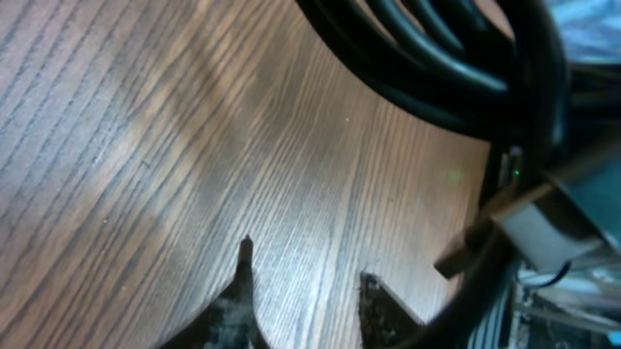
Which is nearer in depth, pixel <94, 254> or pixel <339, 298>?
pixel <94, 254>
Where along the depth axis is pixel <168, 276>, counting from the camera in cm?
18.7 cm
how far apart pixel <168, 276> and pixel <246, 166>
In cm, please.
8.4 cm
Now determine: pixel <65, 304> or pixel <246, 166>, which is farther from the camera?
pixel <246, 166>
